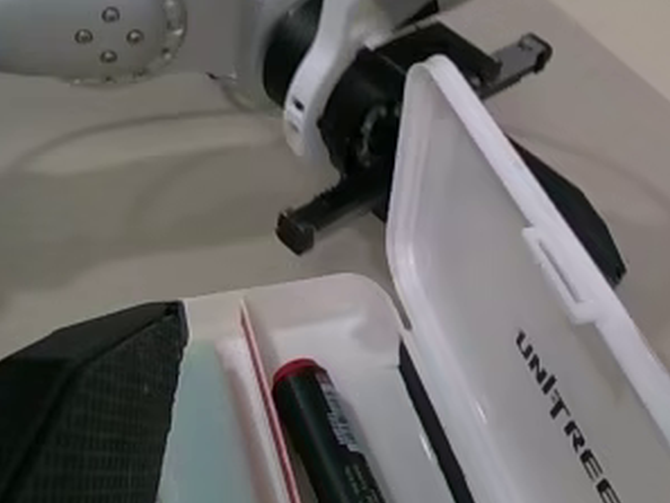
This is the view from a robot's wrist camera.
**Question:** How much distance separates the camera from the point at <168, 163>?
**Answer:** about 38.7cm

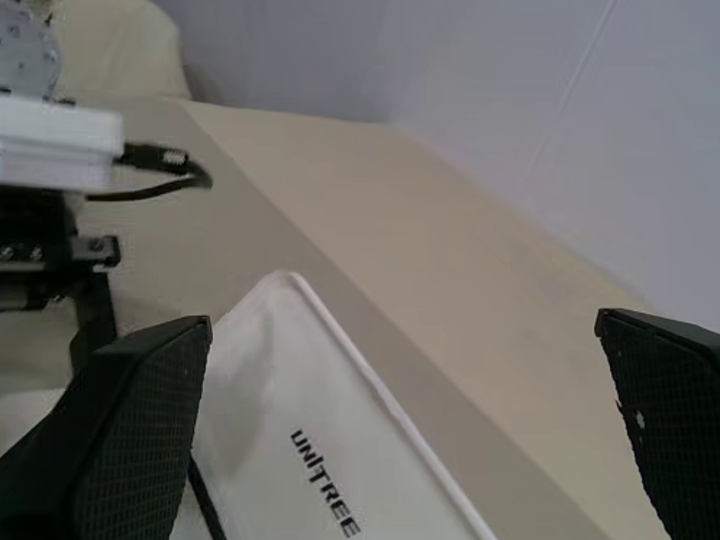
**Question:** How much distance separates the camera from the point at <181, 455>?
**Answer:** about 8.5cm

